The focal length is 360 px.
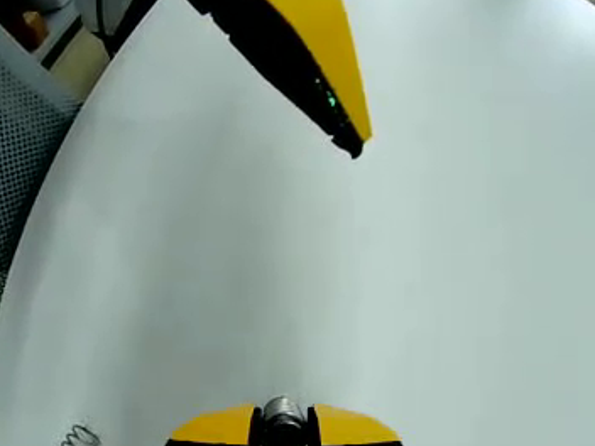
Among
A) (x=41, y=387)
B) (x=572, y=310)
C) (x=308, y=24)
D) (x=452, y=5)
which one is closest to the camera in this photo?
(x=308, y=24)

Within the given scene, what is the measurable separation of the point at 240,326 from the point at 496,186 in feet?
0.567

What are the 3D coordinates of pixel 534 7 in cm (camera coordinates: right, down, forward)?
(30.6, -28.2, 32.2)

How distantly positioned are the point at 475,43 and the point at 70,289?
356 mm

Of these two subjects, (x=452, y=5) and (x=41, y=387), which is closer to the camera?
(x=41, y=387)

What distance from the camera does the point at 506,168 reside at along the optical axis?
0.207 metres

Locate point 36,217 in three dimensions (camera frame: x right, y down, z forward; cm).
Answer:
(-15.7, -0.6, 17.4)

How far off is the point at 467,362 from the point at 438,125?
14.6 cm

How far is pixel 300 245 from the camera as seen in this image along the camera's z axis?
17.7cm

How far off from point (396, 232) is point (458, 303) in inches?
1.99

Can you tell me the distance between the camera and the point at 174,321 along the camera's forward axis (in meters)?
0.158

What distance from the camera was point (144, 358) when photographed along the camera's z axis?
15.0 cm

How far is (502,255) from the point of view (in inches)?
7.18

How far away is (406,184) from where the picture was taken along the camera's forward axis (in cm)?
19.6

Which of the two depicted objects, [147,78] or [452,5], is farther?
[452,5]

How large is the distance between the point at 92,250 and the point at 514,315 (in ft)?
0.770

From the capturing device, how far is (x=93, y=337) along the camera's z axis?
0.152m

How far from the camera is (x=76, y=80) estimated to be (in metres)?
1.211

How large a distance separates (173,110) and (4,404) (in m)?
0.207

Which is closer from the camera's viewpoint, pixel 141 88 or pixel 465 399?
pixel 465 399

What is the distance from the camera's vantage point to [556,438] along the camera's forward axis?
139 millimetres

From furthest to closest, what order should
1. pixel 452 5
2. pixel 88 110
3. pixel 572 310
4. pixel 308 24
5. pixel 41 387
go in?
pixel 452 5 > pixel 88 110 > pixel 572 310 > pixel 41 387 > pixel 308 24

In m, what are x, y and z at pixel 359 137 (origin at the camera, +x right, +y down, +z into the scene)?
(0.015, -0.021, 0.084)
